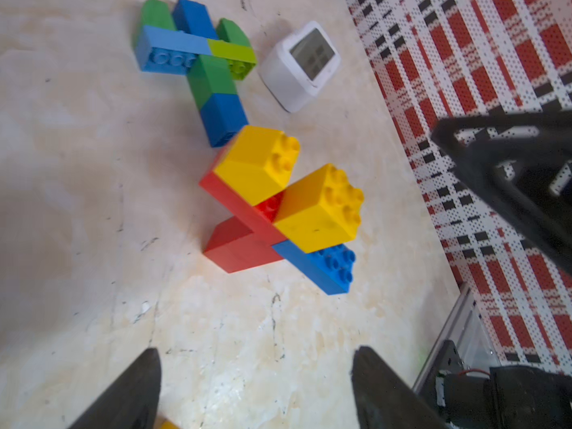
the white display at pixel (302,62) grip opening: 0.073 m
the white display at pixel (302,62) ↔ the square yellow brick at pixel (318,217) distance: 0.265 m
